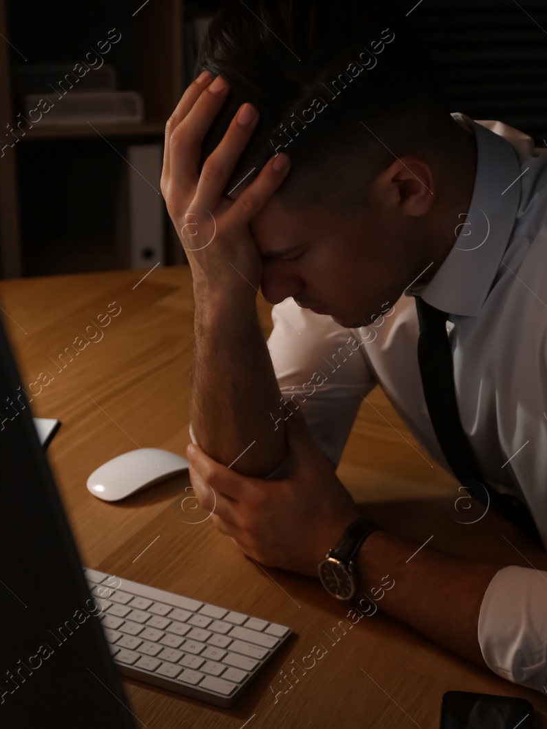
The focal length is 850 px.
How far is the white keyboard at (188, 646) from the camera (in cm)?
85.3
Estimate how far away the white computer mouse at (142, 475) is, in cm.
112.7
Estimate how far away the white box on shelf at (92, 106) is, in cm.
237.7
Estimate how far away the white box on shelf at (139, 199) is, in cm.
243.8
